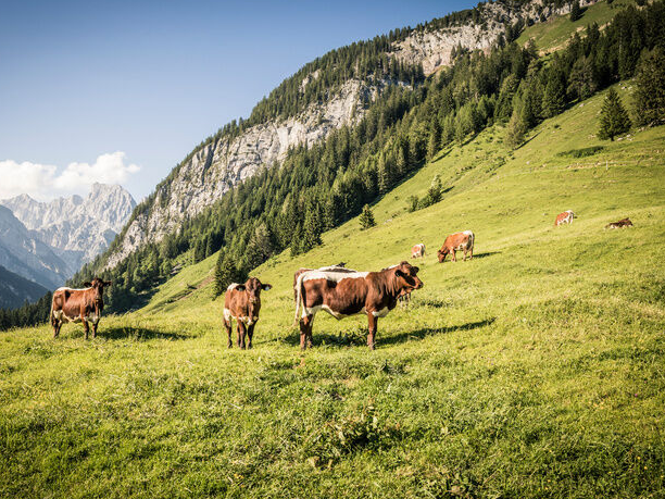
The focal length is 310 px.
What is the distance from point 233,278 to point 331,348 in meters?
66.3

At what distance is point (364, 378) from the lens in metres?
8.26

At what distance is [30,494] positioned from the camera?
485 centimetres

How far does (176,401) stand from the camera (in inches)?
291

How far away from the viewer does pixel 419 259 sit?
117 feet

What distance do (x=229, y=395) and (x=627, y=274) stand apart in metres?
19.1

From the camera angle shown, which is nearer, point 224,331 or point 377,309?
point 377,309

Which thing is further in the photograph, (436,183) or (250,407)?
(436,183)

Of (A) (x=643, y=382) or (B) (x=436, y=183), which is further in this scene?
(B) (x=436, y=183)

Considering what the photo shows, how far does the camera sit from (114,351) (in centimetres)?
1168

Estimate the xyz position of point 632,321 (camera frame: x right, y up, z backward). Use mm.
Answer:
(9873, -2362, -10037)

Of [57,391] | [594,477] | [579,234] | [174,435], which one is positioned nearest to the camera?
[594,477]

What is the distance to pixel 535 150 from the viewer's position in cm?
6419

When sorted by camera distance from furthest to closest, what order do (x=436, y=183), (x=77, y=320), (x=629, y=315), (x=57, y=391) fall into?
(x=436, y=183) → (x=77, y=320) → (x=629, y=315) → (x=57, y=391)

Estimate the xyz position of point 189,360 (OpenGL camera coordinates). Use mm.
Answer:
(-4653, -3626, -10202)

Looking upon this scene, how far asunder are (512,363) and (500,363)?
0.31 meters

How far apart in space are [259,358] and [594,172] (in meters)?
53.6

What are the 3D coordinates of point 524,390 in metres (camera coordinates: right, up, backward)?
(4.48, -3.30, -7.16)

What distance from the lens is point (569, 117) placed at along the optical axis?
72.9 m

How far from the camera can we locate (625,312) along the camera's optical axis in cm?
1056

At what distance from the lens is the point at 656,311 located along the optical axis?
10525 millimetres

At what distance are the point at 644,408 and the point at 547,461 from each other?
9.08ft

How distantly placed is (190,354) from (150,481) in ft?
20.0
